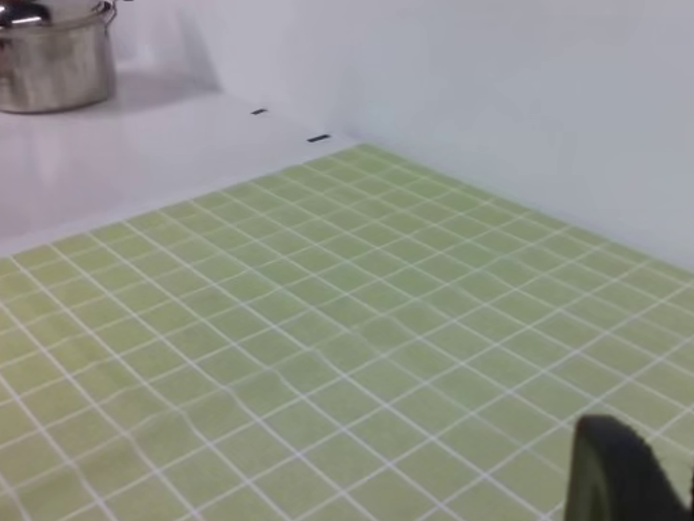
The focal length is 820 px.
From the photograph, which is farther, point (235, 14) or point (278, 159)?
point (235, 14)

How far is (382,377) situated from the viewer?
2.006 ft

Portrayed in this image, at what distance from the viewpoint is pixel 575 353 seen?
639 mm

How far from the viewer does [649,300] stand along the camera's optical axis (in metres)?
0.71

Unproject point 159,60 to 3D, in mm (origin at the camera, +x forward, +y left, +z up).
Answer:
(1436, 319, 339)

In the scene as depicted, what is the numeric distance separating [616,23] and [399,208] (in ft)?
0.91

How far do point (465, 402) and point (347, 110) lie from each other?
0.59m

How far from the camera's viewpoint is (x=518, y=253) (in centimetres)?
79.0

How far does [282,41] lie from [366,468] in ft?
2.52

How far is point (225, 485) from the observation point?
512 millimetres

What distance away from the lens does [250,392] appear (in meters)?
0.60

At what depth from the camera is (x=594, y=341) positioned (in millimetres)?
655

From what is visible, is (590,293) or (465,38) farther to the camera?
(465,38)

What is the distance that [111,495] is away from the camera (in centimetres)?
50.5

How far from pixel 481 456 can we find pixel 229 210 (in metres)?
0.45

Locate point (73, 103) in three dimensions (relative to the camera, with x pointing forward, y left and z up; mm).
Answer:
(1246, 404, 231)

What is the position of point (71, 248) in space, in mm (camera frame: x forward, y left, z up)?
(810, 268, 11)

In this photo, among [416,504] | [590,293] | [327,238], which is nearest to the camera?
[416,504]

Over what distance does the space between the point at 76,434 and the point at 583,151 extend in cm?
53.6

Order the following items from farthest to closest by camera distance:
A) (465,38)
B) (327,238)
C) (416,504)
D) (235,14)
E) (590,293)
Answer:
(235,14) > (465,38) > (327,238) > (590,293) > (416,504)

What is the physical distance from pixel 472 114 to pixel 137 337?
45.2 cm

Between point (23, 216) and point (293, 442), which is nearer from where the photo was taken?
point (293, 442)

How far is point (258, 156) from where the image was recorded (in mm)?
1052
